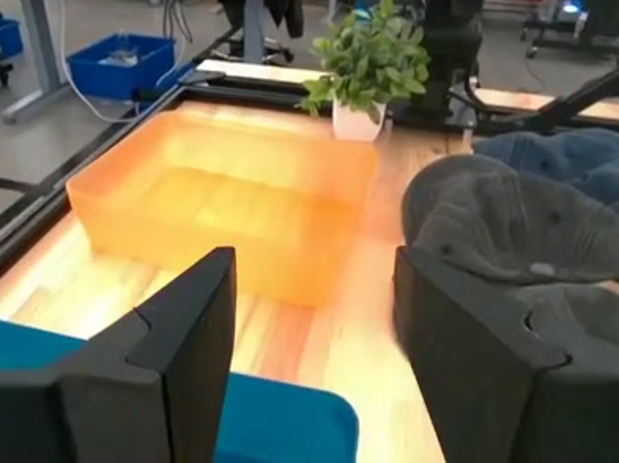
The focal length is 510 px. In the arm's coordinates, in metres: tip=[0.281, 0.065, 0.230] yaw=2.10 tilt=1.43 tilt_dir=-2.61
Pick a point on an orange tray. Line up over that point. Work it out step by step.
Orange tray: at (221, 203)
Going straight down, the gripper lands: below the image
Error right in the image ≈ -0.064 m
Error up in the image ≈ 0.391 m
Image right, in the arm's axes = (cos(yaw), sin(yaw)) = (cos(2.10), sin(2.10)) = (-0.505, 0.863)
Image up, in the arm's axes = (-sin(yaw), cos(yaw)) = (-0.863, -0.505)
Move = error right * image right + error up * image up = -0.064 * (-0.505, 0.863) + 0.391 * (-0.863, -0.505) = (-0.305, -0.253) m
New position = tip + move = (0.281, 0.065) + (-0.305, -0.253) = (-0.024, -0.188) m
Distance to move = sqrt((-0.305)^2 + (-0.253)^2) = 0.396 m
Lined up already (within 0.02 m)? 0.396 >= 0.02, so no
